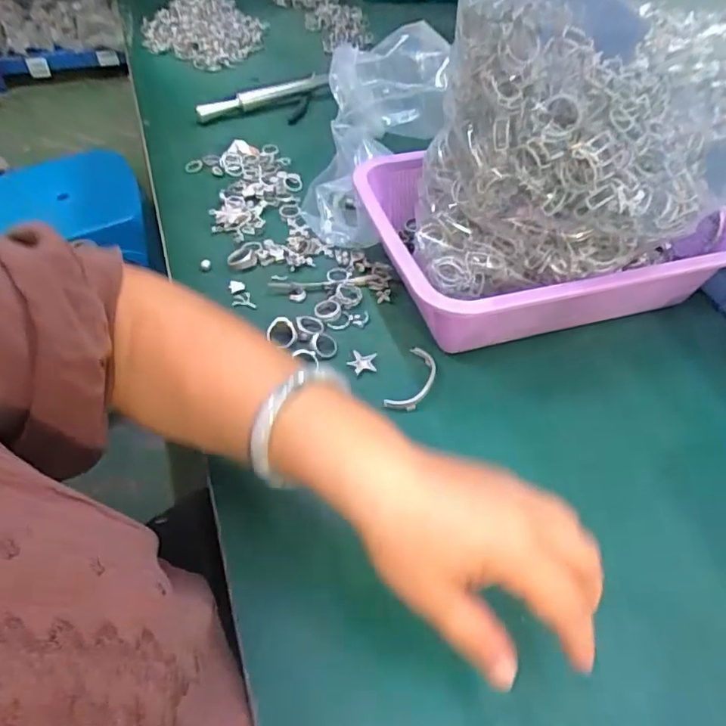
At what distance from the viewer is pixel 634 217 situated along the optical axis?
343mm

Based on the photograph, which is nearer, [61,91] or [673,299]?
[673,299]

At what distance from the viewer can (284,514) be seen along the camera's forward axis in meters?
0.369

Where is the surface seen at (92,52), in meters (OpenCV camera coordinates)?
(-1.031, -1.184, 2.111)

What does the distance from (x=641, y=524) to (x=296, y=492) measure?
23.0cm

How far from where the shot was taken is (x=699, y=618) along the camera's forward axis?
1.063ft

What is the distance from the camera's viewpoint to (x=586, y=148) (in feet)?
1.055

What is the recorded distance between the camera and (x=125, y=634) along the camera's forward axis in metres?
0.204

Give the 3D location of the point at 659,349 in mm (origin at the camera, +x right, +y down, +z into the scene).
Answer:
(251, -12, 470)

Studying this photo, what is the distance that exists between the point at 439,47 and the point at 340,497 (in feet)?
1.984

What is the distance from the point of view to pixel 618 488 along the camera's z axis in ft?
1.257

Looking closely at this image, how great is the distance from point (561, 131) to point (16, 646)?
36.1 centimetres

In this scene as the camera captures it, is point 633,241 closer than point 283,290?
Yes

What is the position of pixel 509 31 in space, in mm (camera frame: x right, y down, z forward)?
(85, -192, 321)

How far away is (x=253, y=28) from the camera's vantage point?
891 millimetres

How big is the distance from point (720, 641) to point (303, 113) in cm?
71.3

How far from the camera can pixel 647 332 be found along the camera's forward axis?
1.582 ft

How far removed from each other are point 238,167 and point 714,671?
2.020 ft

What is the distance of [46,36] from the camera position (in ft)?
6.954

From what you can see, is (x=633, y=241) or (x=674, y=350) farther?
(x=674, y=350)

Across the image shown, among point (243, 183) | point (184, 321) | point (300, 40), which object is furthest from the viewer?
point (300, 40)

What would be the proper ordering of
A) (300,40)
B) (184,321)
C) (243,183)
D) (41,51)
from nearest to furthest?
(184,321) → (243,183) → (300,40) → (41,51)

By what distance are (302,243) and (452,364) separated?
201 millimetres
